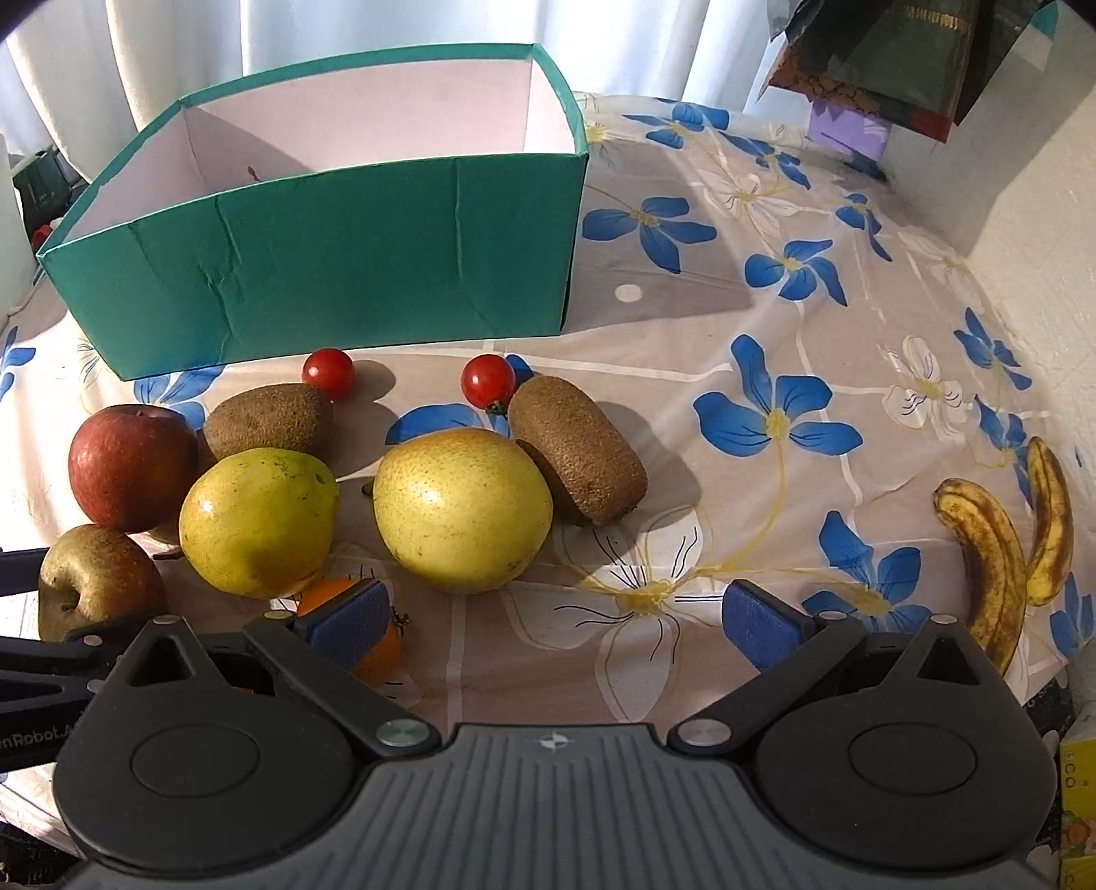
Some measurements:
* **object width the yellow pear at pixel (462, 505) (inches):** 2.5
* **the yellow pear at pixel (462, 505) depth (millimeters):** 164
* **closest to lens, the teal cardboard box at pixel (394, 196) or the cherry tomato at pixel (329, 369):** teal cardboard box
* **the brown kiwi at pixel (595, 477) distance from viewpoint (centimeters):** 19.0
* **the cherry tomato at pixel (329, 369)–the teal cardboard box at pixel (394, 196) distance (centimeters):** 8.8
